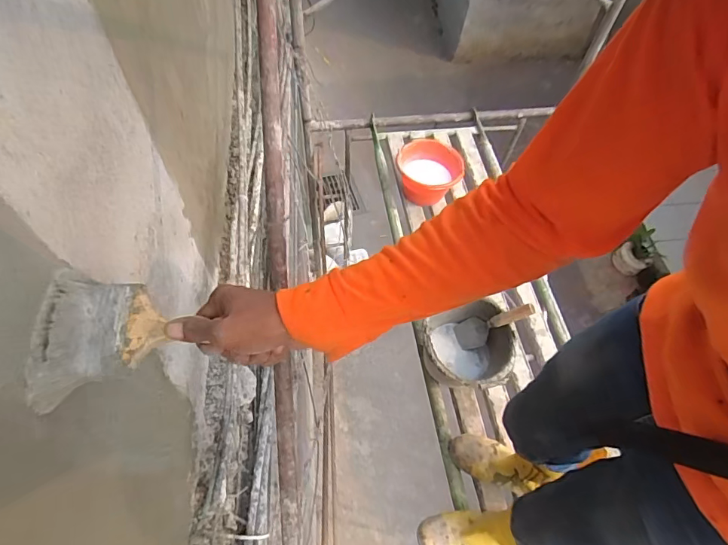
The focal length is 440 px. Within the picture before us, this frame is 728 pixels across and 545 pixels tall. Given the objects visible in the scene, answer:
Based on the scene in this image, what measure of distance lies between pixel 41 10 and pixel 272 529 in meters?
0.888

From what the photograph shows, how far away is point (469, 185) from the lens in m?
1.904

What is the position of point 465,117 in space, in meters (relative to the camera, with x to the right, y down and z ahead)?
(0.504, -0.774, 2.202)

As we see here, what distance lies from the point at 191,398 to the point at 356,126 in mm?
1626

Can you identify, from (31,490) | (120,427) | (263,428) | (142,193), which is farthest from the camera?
(263,428)

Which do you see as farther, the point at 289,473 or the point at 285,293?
the point at 289,473

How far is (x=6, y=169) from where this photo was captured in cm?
38.1

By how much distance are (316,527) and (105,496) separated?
193.9 centimetres

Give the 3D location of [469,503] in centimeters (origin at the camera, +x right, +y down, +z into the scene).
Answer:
(29.2, 64.3, 122.8)

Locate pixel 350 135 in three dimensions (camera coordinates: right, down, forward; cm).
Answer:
(-6.4, -66.2, 214.3)

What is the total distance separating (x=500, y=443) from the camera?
1.280 metres

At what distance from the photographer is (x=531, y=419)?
2.744 feet

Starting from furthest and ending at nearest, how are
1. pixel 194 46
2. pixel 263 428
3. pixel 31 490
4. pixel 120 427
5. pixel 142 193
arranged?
1. pixel 194 46
2. pixel 263 428
3. pixel 142 193
4. pixel 120 427
5. pixel 31 490

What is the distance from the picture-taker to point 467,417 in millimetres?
1339

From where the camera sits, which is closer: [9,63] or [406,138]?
[9,63]

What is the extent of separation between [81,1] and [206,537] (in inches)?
33.30

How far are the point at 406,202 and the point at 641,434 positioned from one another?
1.473 meters

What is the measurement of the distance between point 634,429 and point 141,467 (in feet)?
2.042

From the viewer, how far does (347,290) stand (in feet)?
1.342

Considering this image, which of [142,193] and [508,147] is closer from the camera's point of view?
[142,193]

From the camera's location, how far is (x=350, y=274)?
0.415m

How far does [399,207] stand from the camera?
1.850 metres

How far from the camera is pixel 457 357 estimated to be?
1.406 m
